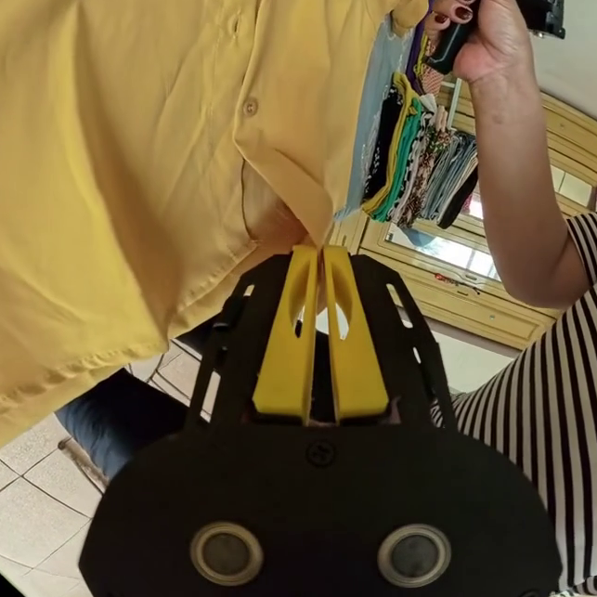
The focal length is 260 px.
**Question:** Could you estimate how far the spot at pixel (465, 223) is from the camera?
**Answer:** 137.7 centimeters from the camera.

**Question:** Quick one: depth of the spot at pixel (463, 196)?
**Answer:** Around 76.8 centimeters.

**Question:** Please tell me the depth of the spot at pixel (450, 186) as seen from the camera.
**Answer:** About 76.1 centimeters.

